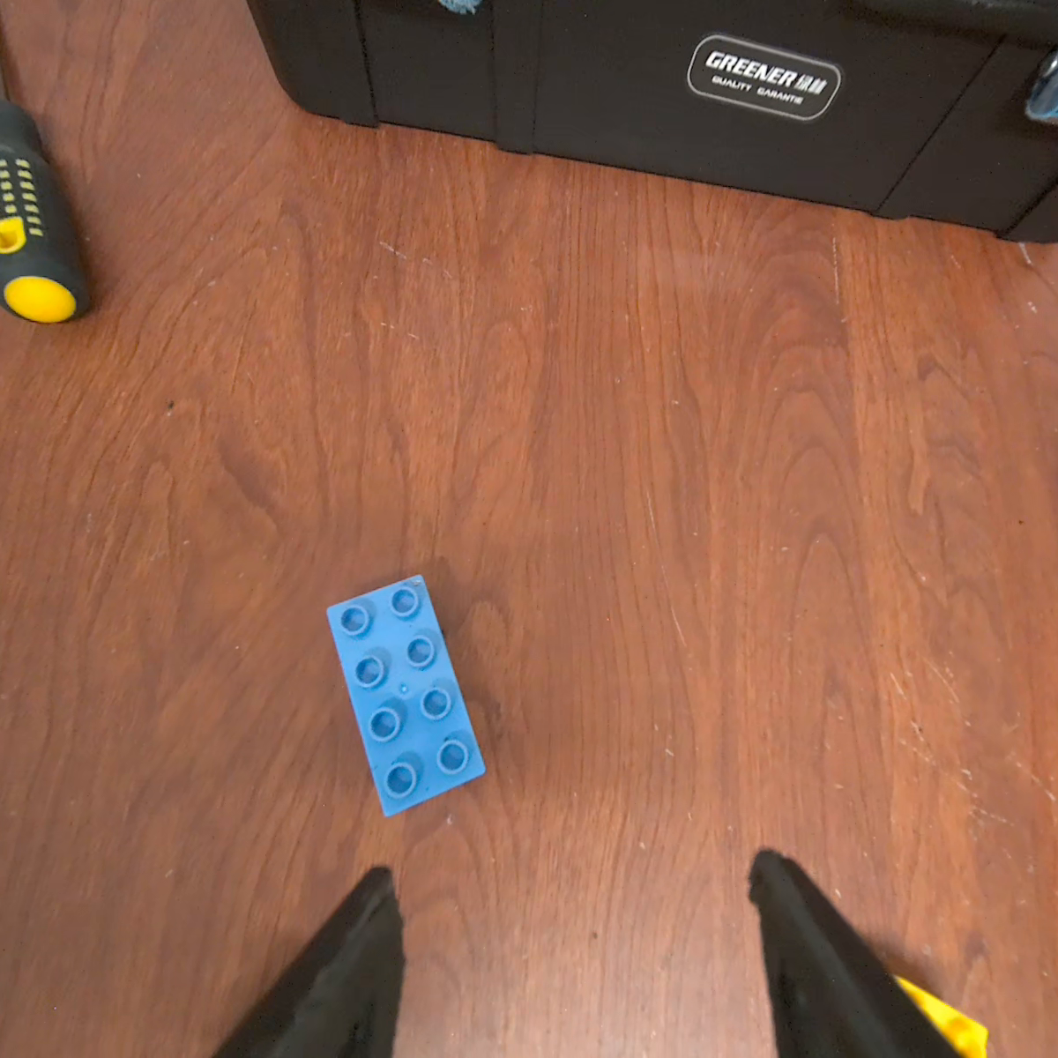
The physical width of the blue brick near (391, 644) comes out to 3 cm.
Measured in 3D, the distance from the yellow-tipped screwdriver near (26, 233) to the blue brick near (391, 644) is 18 cm.
The camera sees the blue brick near (391, 644) at a depth of 19 cm.
The nearer to the camera, of the yellow-tipped screwdriver near (26, 233) and the toolbox near (996, 115), is the yellow-tipped screwdriver.
